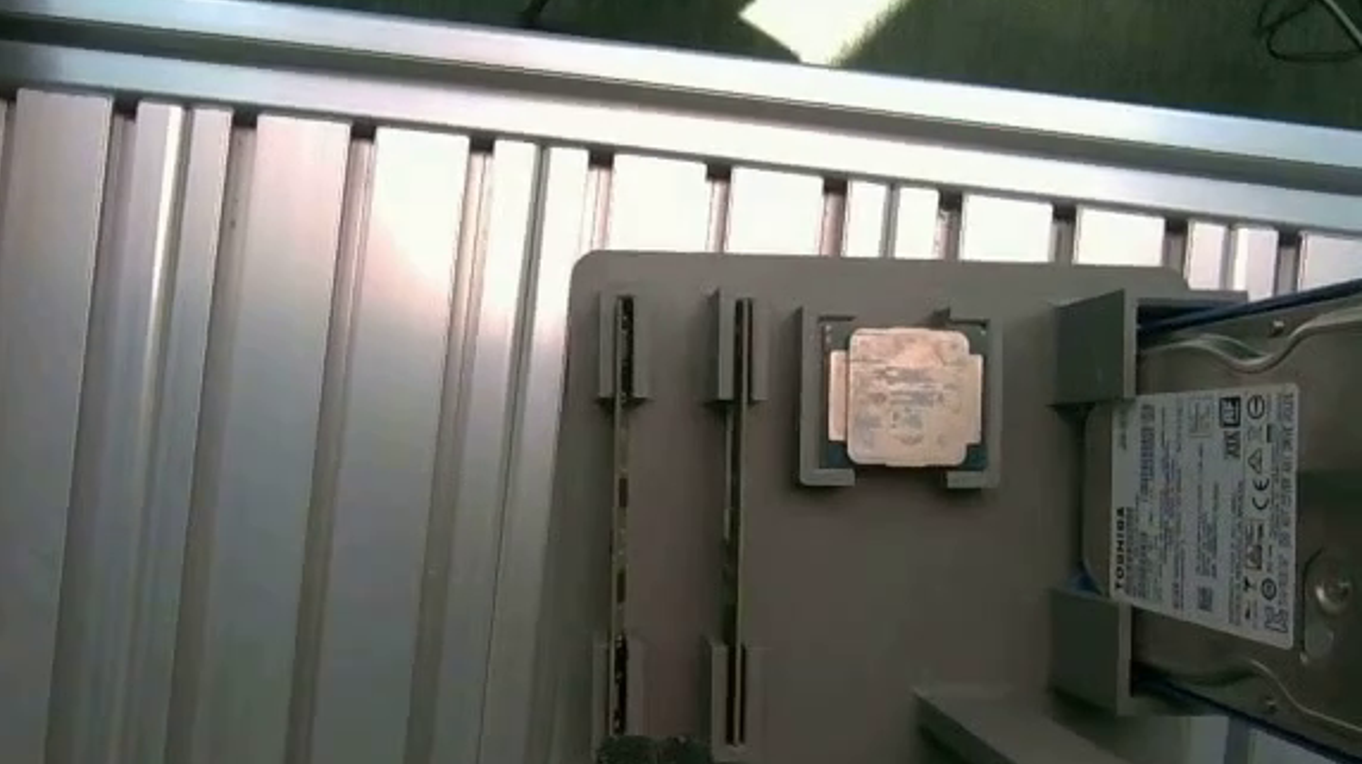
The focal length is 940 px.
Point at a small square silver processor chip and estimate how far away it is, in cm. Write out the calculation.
Location: (913, 398)
Endpoints: (913, 327), (913, 467)
Apparent span = 467 − 327 = 140 px
Physical span ≈ 4.5 cm
Distance = focal length × physical span ÷ apparent span = 940 × 4.5 ÷ 140 = 30.2 cm
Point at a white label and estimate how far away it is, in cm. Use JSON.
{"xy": [1220, 517], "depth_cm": 23.9}
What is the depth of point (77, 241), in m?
0.31
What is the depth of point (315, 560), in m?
0.31
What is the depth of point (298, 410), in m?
0.31
